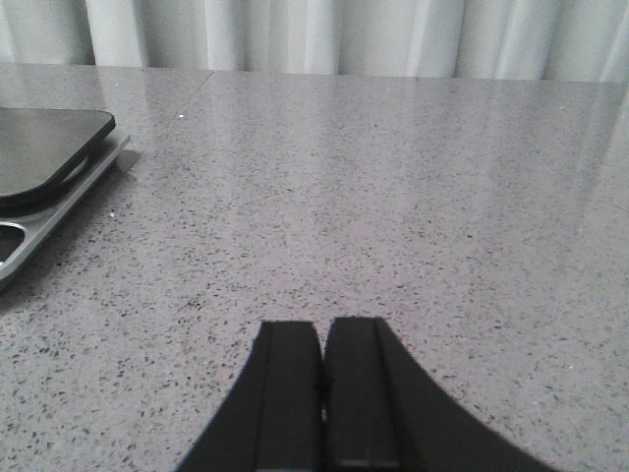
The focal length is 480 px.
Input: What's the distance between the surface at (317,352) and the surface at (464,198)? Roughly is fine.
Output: roughly 28cm
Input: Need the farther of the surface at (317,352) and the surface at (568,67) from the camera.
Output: the surface at (568,67)
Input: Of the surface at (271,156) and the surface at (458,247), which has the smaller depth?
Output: the surface at (458,247)
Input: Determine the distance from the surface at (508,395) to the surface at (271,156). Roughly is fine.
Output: roughly 27cm
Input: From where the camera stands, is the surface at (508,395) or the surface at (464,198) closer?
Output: the surface at (508,395)
